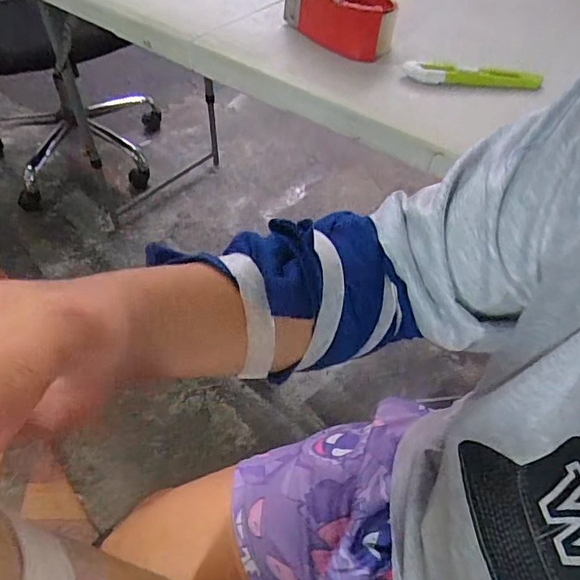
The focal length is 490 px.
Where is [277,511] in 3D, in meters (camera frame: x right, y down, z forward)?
(-0.012, 0.199, 0.433)

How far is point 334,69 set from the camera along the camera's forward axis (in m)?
0.635

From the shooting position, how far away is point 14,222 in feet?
5.395

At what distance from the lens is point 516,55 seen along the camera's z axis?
89.8cm

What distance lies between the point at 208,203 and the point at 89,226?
0.409 m

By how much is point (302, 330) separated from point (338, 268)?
47 mm

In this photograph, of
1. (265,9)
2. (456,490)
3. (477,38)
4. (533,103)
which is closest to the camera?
(456,490)

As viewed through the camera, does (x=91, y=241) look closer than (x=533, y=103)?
No

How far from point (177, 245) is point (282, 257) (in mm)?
1450

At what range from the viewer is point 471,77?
0.601 metres

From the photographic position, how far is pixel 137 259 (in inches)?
64.04

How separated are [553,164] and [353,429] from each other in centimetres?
34.9

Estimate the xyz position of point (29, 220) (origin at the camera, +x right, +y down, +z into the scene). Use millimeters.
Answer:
(-896, -236, 1646)

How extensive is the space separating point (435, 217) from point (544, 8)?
0.821m

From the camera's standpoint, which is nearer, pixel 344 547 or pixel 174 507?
pixel 344 547

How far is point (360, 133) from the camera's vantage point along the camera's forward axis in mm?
575

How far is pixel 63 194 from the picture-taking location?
5.698ft

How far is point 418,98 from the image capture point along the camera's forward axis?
590 mm

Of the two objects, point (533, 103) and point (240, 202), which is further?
point (240, 202)

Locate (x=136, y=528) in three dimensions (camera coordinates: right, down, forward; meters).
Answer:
(-0.148, 0.229, 0.460)

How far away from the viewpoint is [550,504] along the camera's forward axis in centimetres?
29.8

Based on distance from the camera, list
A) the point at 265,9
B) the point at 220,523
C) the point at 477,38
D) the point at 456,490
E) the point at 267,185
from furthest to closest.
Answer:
the point at 267,185 > the point at 477,38 > the point at 265,9 > the point at 220,523 > the point at 456,490

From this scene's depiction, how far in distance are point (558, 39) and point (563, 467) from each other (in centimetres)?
89.3
